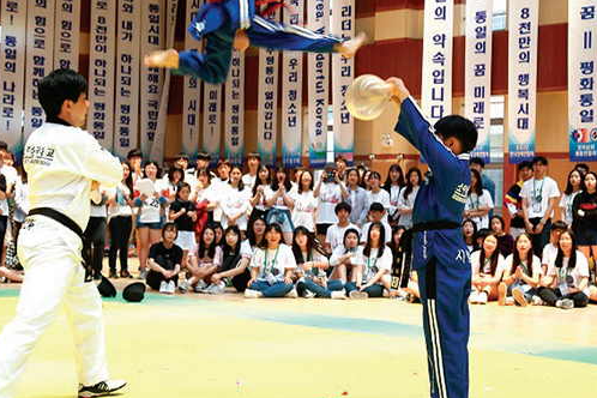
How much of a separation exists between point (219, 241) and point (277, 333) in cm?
497

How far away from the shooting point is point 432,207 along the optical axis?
17.6 ft

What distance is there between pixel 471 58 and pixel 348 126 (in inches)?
127

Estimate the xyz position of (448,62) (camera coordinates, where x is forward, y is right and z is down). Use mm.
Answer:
(16889, 2704, -2449)

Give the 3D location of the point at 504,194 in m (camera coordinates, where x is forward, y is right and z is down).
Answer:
(15.54, 3.38, -0.07)

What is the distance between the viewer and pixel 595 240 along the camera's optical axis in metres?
12.8

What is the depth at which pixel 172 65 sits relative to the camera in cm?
629

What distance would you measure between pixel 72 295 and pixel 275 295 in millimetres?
7559

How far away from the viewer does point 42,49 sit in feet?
68.6

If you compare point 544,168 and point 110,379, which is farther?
point 544,168

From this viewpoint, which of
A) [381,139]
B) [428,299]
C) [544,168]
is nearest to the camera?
[428,299]

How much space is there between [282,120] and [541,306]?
30.3 ft

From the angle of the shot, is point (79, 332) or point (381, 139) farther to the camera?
point (381, 139)

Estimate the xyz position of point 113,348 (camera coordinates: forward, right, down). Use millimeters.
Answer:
(7625, -1508, 1214)

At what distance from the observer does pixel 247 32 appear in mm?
6480

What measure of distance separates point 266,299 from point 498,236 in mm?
3213

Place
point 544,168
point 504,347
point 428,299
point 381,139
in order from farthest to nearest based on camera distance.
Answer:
point 381,139, point 544,168, point 504,347, point 428,299

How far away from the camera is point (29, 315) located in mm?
4857

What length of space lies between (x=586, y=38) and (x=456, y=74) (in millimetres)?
3313

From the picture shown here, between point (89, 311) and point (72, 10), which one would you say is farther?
point (72, 10)

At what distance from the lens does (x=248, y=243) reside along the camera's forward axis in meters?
13.5

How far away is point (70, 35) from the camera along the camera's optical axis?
2133 centimetres

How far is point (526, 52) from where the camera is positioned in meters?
15.8
